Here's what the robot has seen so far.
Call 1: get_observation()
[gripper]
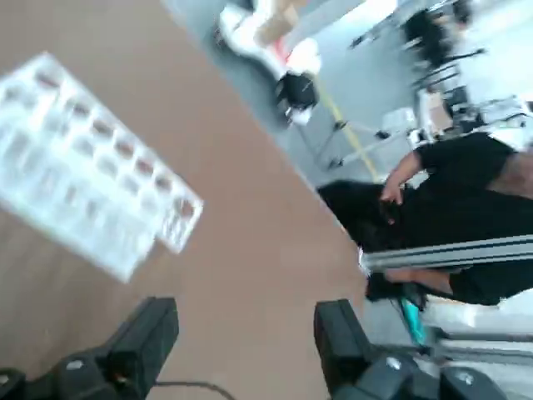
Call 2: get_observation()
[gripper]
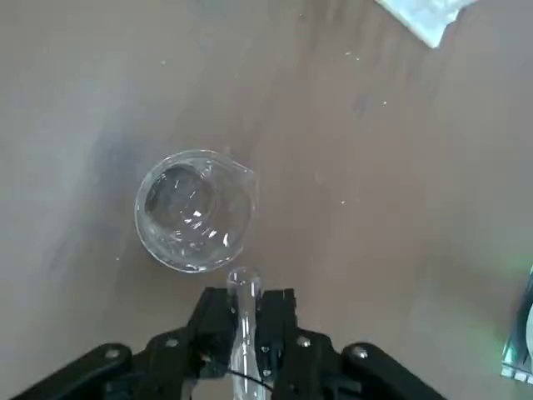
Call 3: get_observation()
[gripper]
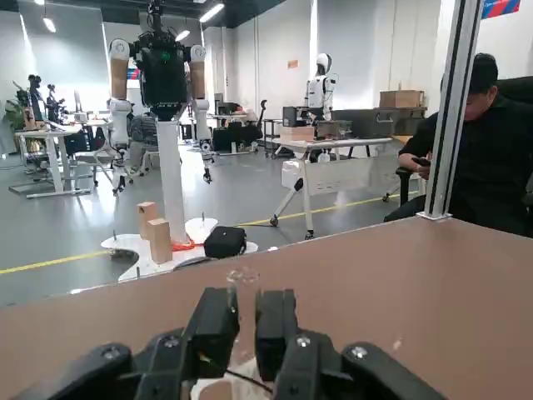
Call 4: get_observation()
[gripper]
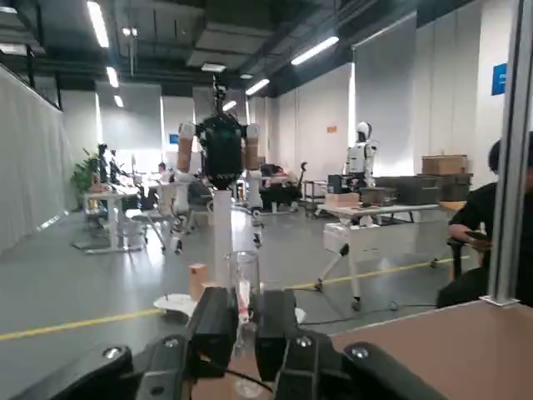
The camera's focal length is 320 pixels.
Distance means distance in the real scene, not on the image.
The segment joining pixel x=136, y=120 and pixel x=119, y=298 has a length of 4810mm.
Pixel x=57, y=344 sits 1988mm from the camera.
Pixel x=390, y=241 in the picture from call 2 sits 394mm from the camera.
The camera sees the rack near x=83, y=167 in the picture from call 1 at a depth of 305mm.
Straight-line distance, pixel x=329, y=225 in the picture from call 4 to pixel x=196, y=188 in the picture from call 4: 2418mm.
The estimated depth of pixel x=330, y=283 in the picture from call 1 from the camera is 777mm.
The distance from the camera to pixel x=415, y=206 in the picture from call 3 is 1469mm.
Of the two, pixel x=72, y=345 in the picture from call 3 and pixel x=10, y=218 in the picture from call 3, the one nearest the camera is pixel x=72, y=345 in the picture from call 3.
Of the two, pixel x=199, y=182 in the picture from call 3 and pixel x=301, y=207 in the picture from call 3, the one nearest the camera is pixel x=301, y=207 in the picture from call 3.
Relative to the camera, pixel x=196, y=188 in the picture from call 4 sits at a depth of 5346mm.
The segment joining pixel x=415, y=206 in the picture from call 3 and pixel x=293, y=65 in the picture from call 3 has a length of 5369mm.
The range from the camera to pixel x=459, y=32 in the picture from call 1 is 5493mm.
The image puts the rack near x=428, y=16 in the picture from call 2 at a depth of 374mm.
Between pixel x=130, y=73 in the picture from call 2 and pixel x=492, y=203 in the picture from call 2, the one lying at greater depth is pixel x=492, y=203 in the picture from call 2.
